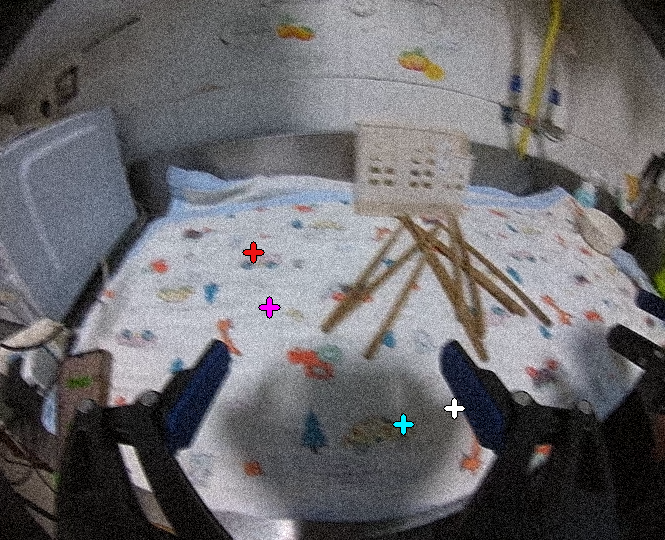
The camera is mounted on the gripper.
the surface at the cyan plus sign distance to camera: 0.160 metres.
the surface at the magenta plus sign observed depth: 0.251 metres.
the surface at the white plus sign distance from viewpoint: 0.166 metres.
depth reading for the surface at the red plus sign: 0.323 metres.
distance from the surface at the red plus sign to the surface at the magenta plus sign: 0.102 metres.
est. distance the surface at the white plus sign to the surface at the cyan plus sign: 0.043 metres.
